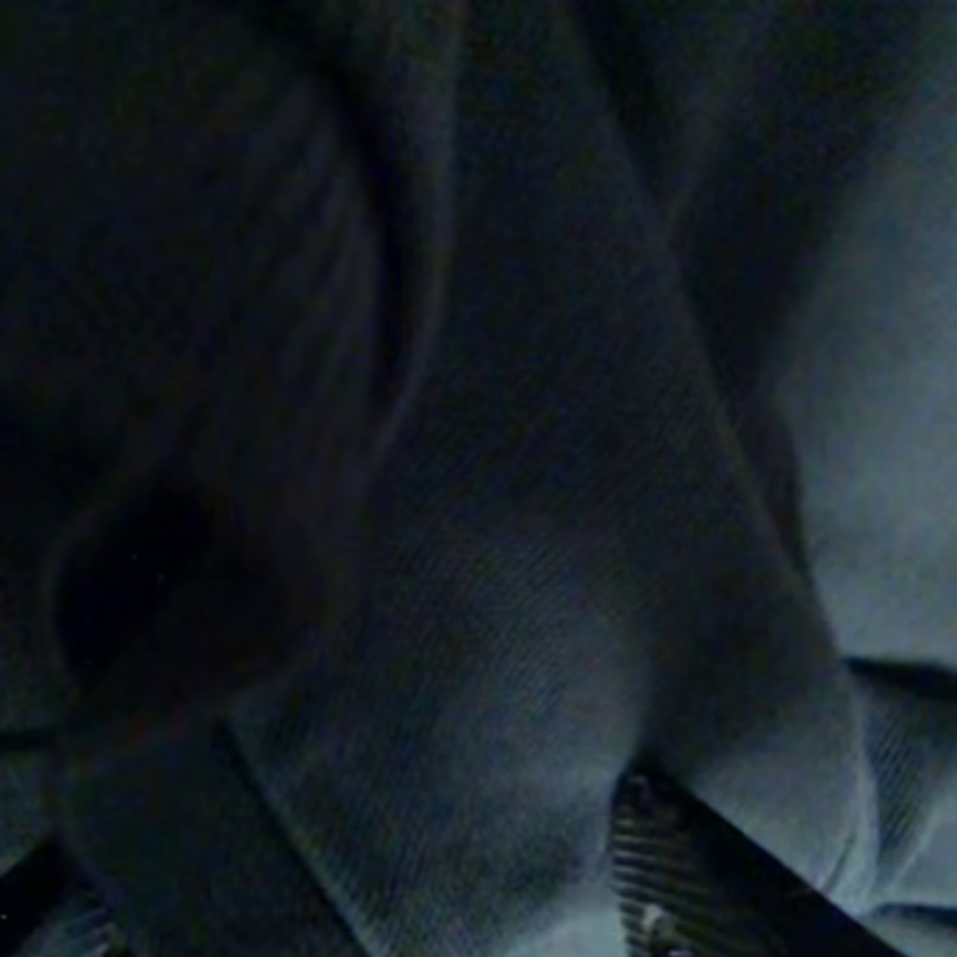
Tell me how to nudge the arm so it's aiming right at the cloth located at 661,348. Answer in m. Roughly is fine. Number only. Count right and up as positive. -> +0.03, +0.05
